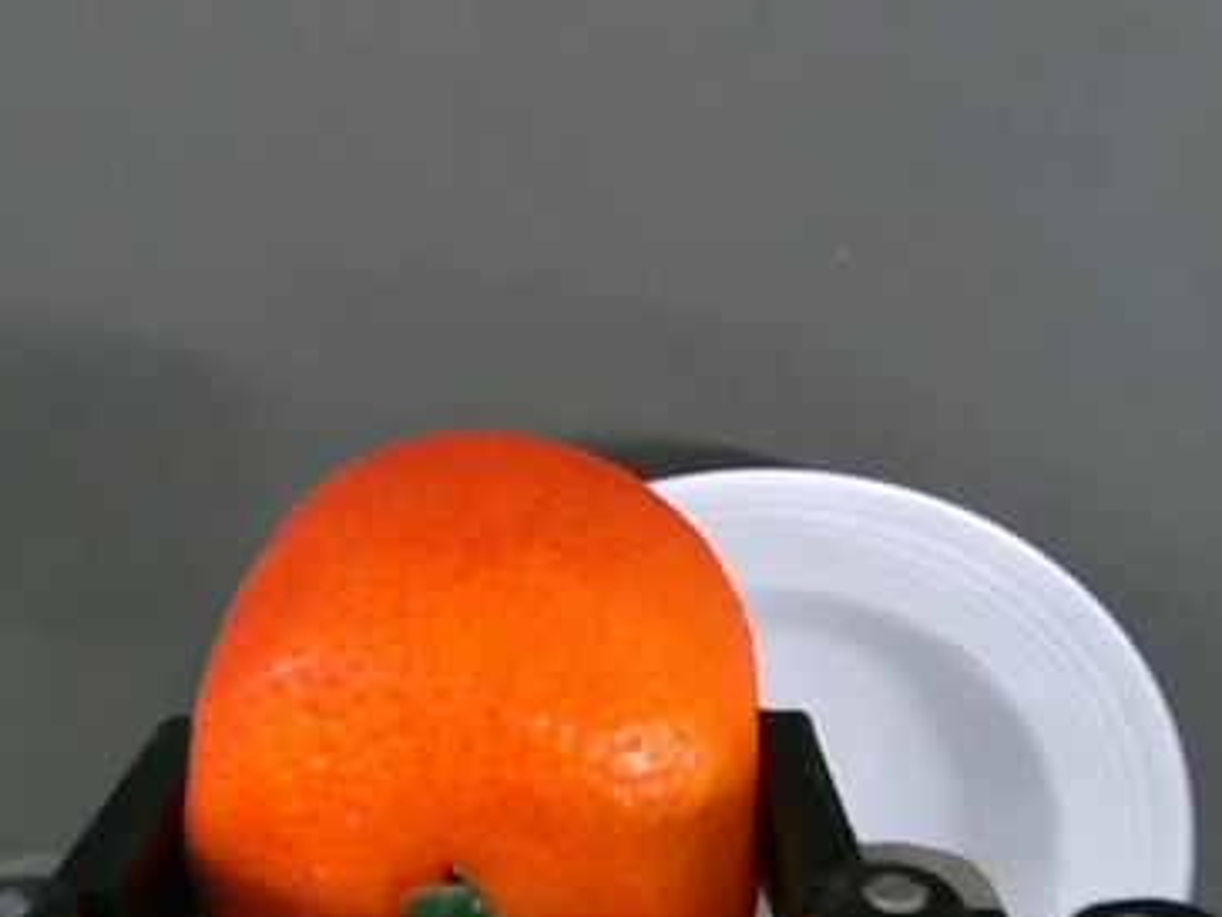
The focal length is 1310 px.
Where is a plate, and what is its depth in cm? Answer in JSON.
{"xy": [988, 717], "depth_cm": 30.8}
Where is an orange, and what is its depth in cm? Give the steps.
Position in the image: (475, 744)
Edge pixels: (189, 767), (753, 767)
Apparent span = 753 - 189 = 564 px
Physical span: about 6.1 cm
Depth = focal length * physical span / apparent span = 1310 * 6.1 / 564 = 14.2 cm
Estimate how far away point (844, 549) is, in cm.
28.5
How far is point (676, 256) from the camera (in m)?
0.296
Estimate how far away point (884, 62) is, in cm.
28.9
